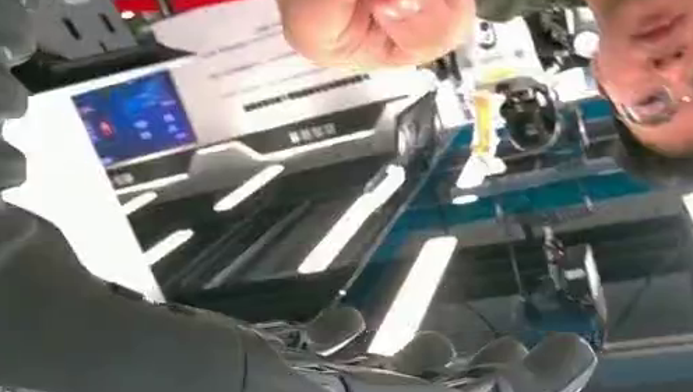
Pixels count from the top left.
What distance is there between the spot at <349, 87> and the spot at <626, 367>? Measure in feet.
That's roughly 22.0 feet.
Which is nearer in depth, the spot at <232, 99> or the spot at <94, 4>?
the spot at <94, 4>
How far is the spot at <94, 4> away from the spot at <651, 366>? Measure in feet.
Looks like 7.0 feet.
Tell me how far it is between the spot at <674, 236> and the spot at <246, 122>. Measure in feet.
The distance is about 22.4 feet.
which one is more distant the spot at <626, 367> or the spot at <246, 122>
I think the spot at <246, 122>.
